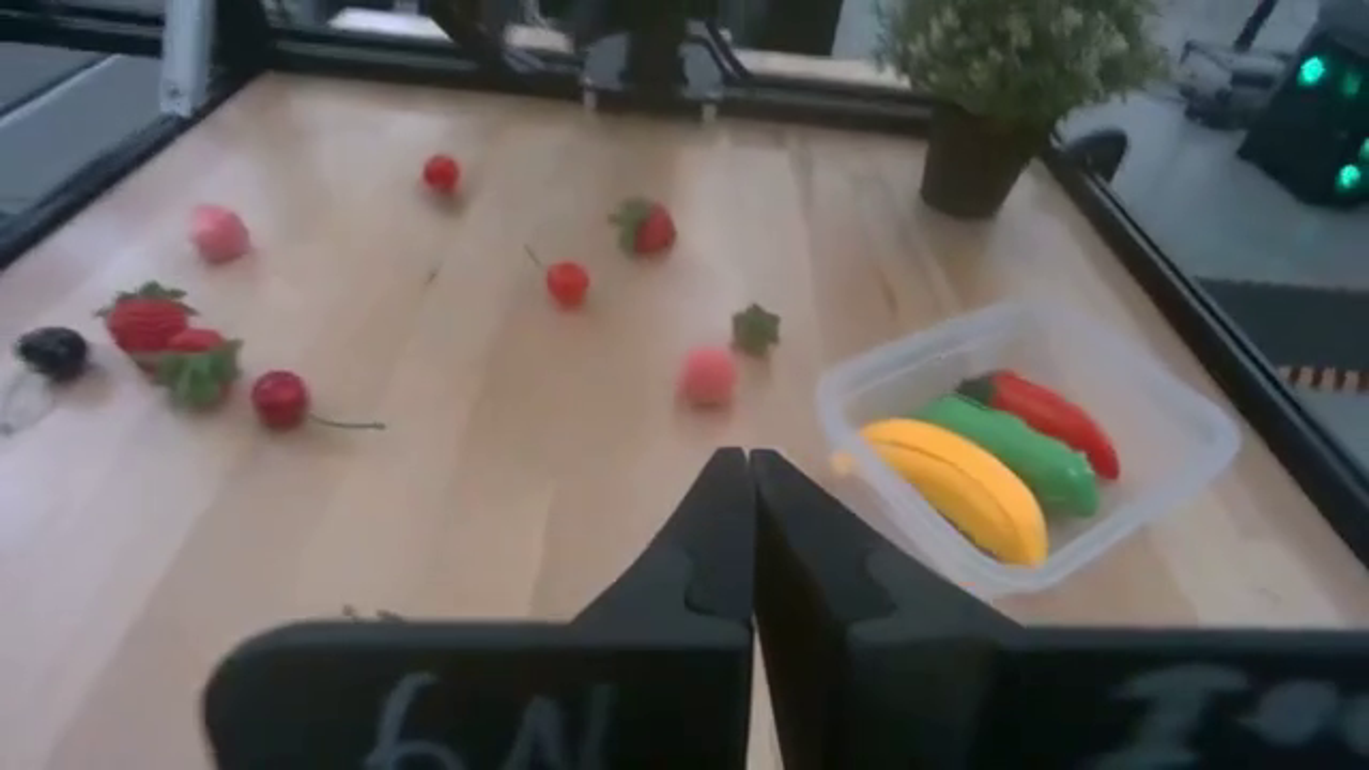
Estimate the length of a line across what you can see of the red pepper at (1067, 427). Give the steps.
Physical span ≈ 7.4 cm
Endpoints: (981, 376), (1115, 456)
Apparent span = √((1115 − 981)² + (456 − 376)²) = 156 px
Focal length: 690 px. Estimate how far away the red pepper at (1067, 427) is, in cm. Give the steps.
Depth = focal length × physical span / apparent span = 690 × 7.4 / 156 = 32.7 cm
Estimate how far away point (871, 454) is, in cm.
27.8
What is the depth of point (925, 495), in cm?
30.5
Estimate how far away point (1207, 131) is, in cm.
338.2
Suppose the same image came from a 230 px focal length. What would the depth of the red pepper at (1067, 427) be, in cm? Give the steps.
Depth = focal length × physical span / apparent span = 230 × 7.4 / 156 = 10.9 cm
